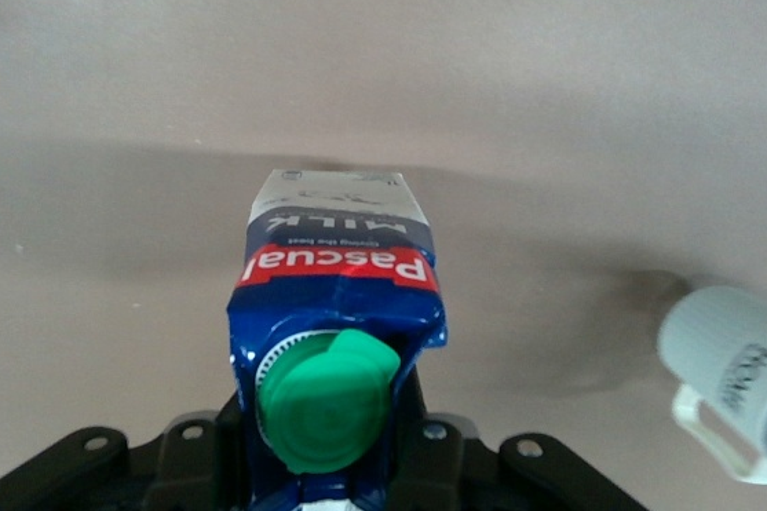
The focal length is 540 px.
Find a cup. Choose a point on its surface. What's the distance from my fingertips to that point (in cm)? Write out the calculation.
Where the fingertips would meet: pixel (332, 410), depth ≈ 16.4 cm
Cup: pixel (730, 347), depth ≈ 31.1 cm
Forward = object depth - fingertip depth = 31.1 - 16.4 = 14.7 cm
Right of the fingertips ≈ 22.5 cm
Down from the fingertips ≈ 2.0 cm
Straight-line distance = sqrt(forward^2 + right^2 + down^2) = sqrt(14.7^2 + 22.5^2 + 2.0^2) = 27.0 cm
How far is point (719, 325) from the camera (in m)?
0.325
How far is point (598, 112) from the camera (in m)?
0.363
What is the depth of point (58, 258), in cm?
35.5
